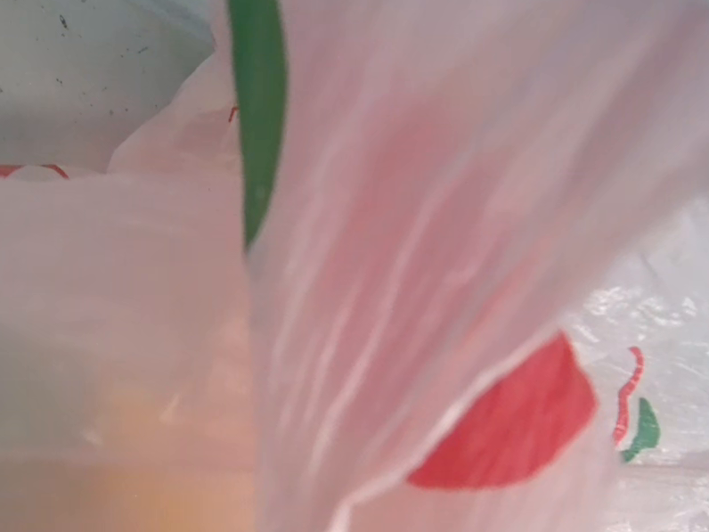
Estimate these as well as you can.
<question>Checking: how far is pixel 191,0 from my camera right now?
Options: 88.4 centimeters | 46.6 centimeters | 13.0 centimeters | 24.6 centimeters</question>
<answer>24.6 centimeters</answer>
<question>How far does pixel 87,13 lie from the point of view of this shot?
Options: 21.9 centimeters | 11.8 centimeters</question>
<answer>21.9 centimeters</answer>
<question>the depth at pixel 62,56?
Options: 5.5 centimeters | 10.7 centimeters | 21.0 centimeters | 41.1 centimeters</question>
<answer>21.0 centimeters</answer>
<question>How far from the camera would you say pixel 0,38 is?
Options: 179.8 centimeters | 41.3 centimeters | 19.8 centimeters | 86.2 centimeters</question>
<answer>19.8 centimeters</answer>
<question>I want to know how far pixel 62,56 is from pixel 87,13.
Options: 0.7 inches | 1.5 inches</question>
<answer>0.7 inches</answer>
